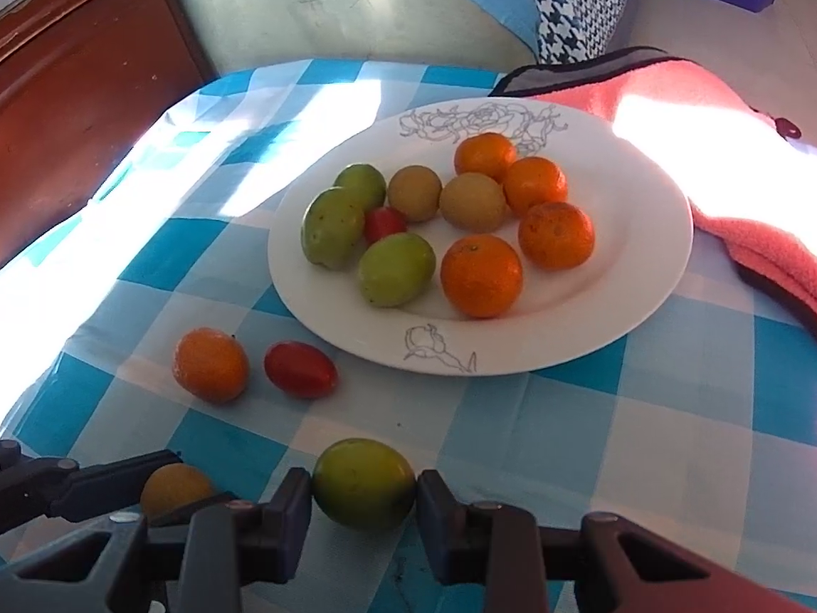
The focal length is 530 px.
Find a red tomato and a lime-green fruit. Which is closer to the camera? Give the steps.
Red tomato: pixel (302, 371), depth ≈ 20.3 cm
Lime-green fruit: pixel (361, 483), depth ≈ 13.4 cm
Compare the depths: 13.4 < 20.3
Closer: lime-green fruit
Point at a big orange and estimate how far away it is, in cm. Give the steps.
Pixel: (480, 271)
Endpoints: (481, 234), (481, 317)
Span in the image = 317 - 234 = 83 px
Physical span ≈ 3.2 cm
Distance = focal length · physical span / span in the image = 530 · 3.2 / 83 = 20.4 cm
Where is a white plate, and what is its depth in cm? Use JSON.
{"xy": [571, 313], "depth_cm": 19.1}
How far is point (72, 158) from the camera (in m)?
0.370
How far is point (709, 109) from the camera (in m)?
0.222
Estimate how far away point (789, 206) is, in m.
0.182
